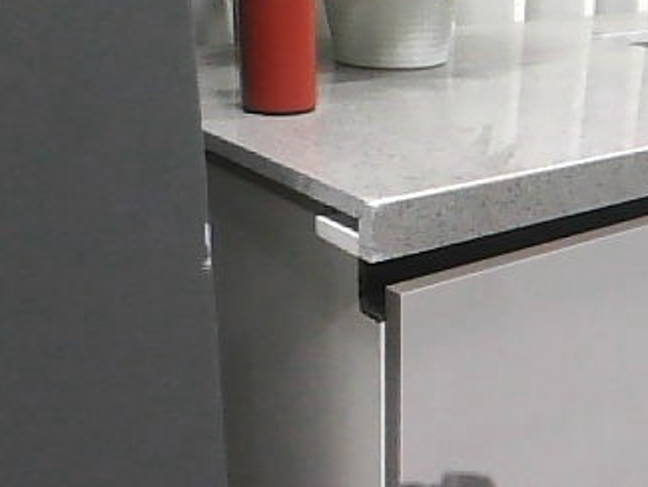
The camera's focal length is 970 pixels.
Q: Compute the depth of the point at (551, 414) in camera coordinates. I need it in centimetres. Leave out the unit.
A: 78.4
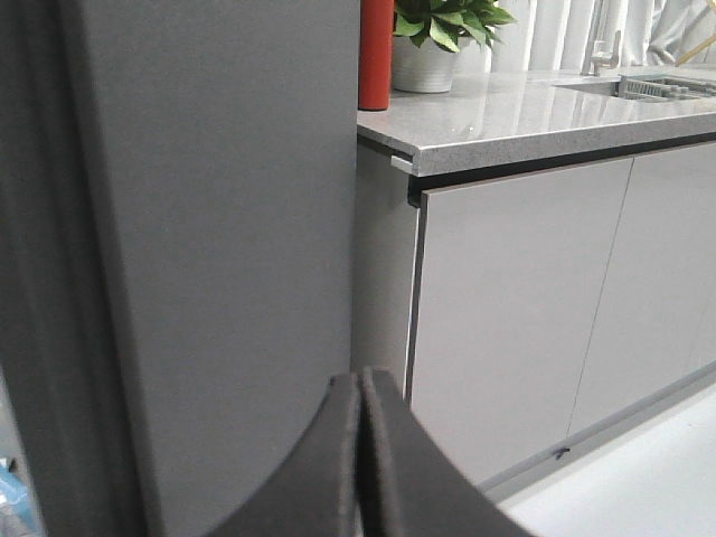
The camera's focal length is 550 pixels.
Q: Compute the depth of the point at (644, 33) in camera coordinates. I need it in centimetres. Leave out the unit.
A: 219.9
